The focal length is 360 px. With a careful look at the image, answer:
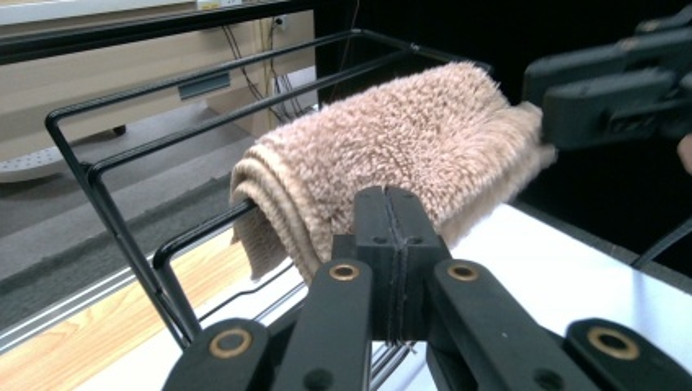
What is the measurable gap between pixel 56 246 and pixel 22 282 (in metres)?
0.146

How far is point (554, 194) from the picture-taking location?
121.6 centimetres

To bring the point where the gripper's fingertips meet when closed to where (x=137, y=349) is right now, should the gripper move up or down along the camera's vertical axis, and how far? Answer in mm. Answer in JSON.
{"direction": "down", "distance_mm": 139}

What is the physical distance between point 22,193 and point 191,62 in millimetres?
876

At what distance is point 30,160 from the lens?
138.1 centimetres

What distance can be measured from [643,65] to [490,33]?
1.111 meters

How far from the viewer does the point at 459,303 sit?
0.199ft

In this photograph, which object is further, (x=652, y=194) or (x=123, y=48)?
(x=123, y=48)

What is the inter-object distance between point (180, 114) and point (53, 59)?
93.4 centimetres

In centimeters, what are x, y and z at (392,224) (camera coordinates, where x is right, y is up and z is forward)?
(1.1, -0.7, 8.8)

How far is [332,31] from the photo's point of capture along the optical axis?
1.292 metres

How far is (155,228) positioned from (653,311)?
4.506 feet

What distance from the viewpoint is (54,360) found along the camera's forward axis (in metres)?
0.340

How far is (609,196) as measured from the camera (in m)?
1.080

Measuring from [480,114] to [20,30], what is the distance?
1215mm

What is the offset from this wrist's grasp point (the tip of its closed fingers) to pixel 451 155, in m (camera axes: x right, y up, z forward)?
(0.032, 0.024, 0.028)

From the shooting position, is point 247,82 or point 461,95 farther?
point 247,82

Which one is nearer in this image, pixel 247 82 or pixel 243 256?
pixel 243 256

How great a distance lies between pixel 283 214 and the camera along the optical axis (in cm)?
10.2

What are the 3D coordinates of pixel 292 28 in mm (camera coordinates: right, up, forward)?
(-225, 704, 1482)

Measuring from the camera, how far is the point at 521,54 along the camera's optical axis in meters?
1.071

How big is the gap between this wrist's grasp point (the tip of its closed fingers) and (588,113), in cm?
9.3

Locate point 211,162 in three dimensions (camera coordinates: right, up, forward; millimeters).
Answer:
(-617, 154, 1616)

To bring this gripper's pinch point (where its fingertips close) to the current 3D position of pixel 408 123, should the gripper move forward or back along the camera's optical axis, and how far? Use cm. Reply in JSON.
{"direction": "forward", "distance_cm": 3.0}

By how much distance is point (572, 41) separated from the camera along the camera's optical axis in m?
0.958

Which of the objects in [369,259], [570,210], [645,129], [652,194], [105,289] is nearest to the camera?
[369,259]

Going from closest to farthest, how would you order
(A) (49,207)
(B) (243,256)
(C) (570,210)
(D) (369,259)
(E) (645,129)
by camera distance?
(D) (369,259)
(E) (645,129)
(B) (243,256)
(C) (570,210)
(A) (49,207)
